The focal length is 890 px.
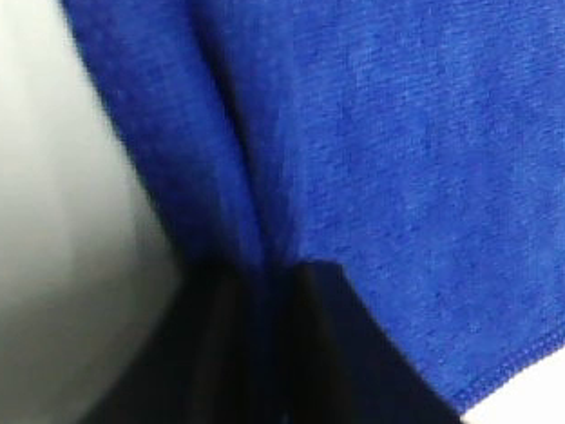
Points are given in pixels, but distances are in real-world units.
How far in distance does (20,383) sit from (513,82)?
0.366 feet

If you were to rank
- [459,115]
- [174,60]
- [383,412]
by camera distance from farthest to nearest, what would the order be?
[459,115] > [174,60] > [383,412]

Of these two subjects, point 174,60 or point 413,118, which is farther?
point 413,118

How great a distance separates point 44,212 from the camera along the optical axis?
0.110m

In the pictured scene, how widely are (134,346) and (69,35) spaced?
44 millimetres

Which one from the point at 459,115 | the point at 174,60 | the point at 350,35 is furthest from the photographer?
the point at 459,115

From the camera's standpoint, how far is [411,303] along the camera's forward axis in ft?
0.549

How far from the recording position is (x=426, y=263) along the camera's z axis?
168 millimetres

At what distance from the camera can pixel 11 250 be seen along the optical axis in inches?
4.25

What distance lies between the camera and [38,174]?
10.8 centimetres

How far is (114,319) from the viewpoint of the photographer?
12.1 centimetres

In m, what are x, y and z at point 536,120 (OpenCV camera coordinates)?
(0.053, -0.019, 0.187)

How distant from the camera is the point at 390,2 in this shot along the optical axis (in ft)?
0.480

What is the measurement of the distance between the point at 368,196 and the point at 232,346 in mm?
50

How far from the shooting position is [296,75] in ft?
0.434

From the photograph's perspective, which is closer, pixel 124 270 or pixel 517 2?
pixel 124 270

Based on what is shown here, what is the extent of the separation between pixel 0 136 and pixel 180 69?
0.078 feet

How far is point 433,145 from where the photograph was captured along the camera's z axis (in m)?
0.163

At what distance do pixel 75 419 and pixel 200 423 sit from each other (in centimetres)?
3.5

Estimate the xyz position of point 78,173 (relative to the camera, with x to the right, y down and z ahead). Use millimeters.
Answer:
(-26, -5, 112)

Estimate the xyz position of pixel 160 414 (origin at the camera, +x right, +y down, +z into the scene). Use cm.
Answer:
(-1.1, 1.8, 8.4)

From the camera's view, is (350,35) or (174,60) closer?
(174,60)

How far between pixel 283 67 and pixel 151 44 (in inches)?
0.89
